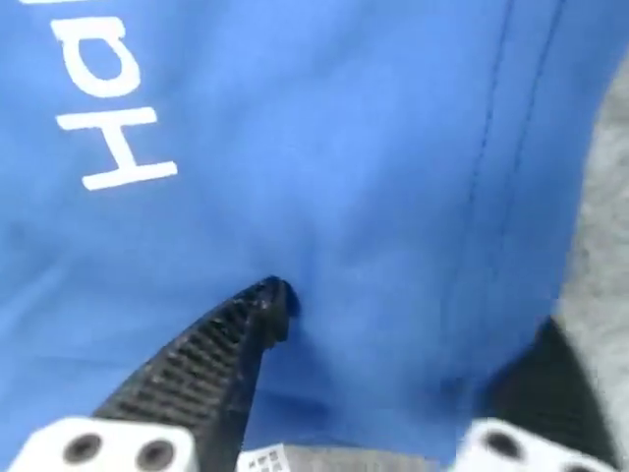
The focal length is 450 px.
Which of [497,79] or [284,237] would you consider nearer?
[497,79]

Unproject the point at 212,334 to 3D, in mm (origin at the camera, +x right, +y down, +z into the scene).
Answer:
(-22, 24, 104)

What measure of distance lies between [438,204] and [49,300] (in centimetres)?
10.9

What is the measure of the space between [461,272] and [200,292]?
7.0 cm

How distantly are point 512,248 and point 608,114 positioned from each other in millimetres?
34

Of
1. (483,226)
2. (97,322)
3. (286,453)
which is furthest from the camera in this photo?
(286,453)

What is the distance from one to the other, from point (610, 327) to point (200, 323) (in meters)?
0.106

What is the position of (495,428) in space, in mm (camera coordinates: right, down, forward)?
(33, 35, 79)

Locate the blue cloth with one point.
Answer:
[344,147]

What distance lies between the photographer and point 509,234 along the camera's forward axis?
10.4 cm

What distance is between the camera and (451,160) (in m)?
0.098

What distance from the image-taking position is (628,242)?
10.6 centimetres

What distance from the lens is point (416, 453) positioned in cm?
13.9

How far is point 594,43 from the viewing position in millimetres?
85

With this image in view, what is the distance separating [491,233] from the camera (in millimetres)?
105

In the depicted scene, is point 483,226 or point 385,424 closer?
point 483,226

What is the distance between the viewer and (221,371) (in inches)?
3.69

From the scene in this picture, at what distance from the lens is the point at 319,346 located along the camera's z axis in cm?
12.5
